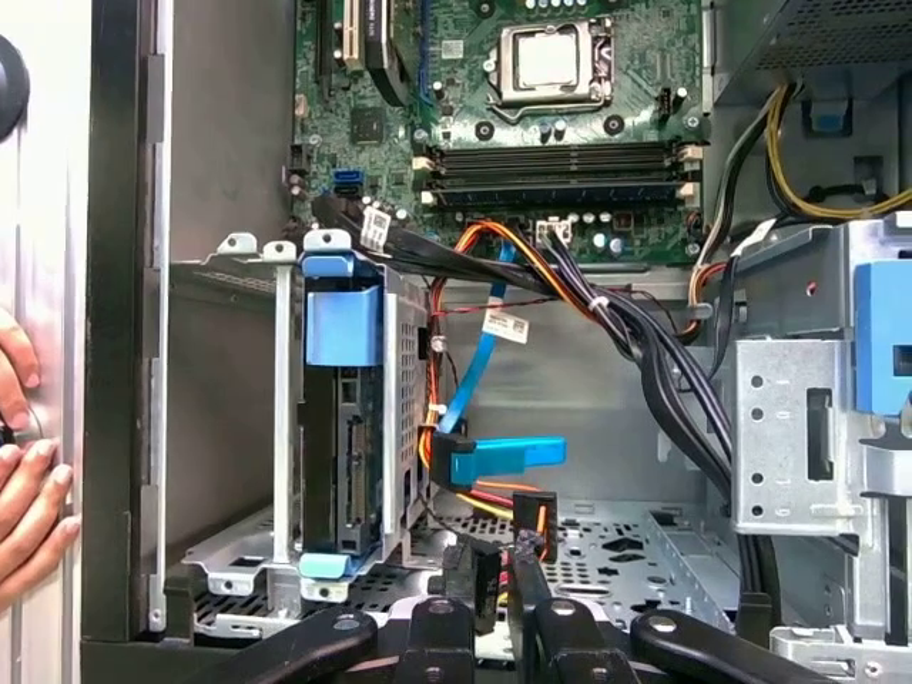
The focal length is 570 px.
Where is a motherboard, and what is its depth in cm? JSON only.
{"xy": [539, 117], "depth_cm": 32.9}
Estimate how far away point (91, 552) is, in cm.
19.1
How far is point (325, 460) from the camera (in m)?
0.202
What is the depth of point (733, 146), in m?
0.323
